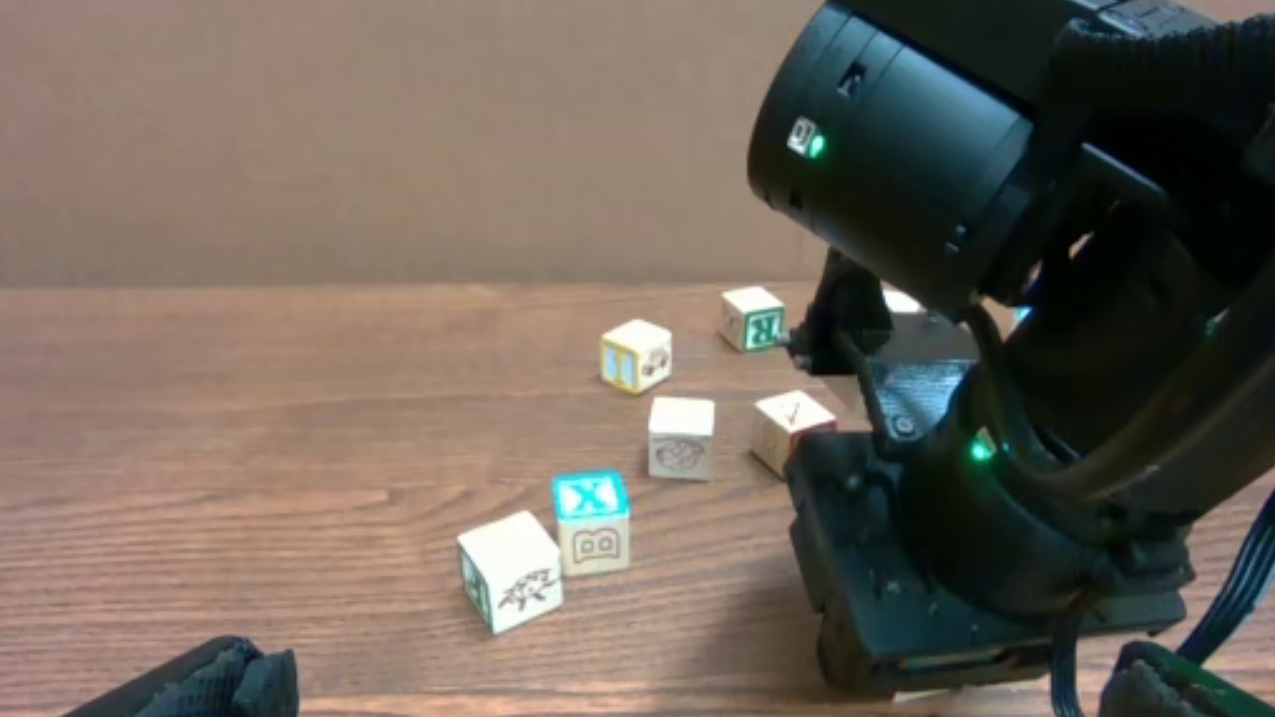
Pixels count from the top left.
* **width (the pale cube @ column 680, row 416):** 3 centimetres
